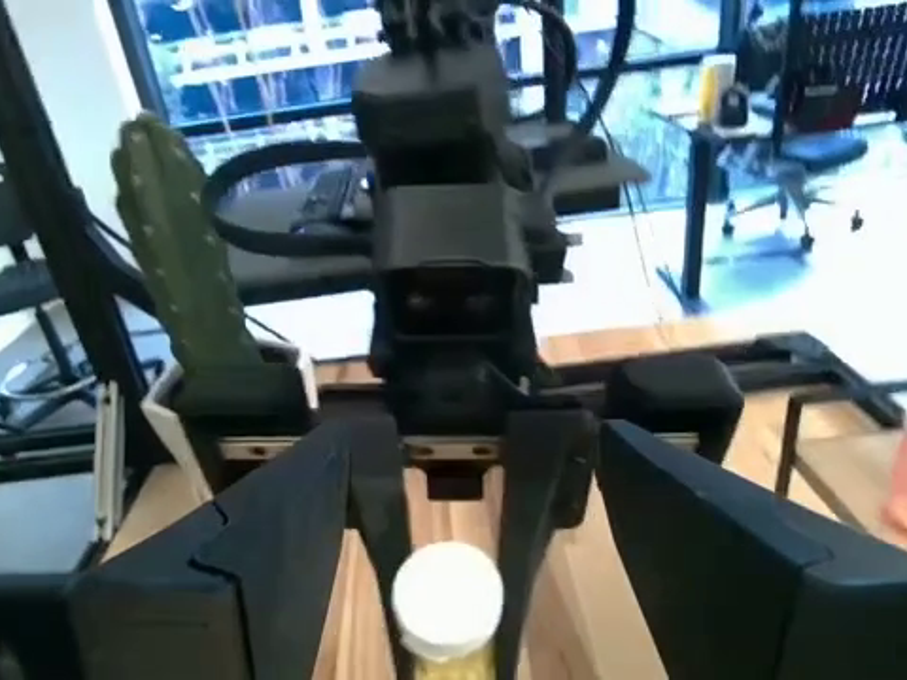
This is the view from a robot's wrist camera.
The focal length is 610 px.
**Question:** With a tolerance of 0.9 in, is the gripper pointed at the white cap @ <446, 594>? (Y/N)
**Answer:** N

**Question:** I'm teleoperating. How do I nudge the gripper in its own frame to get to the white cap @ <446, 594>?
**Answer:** 0.2 in left, 2.1 in down and 0.8 in forward

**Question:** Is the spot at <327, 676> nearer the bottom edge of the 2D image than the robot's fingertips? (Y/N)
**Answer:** Y

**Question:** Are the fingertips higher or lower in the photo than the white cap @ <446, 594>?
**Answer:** higher

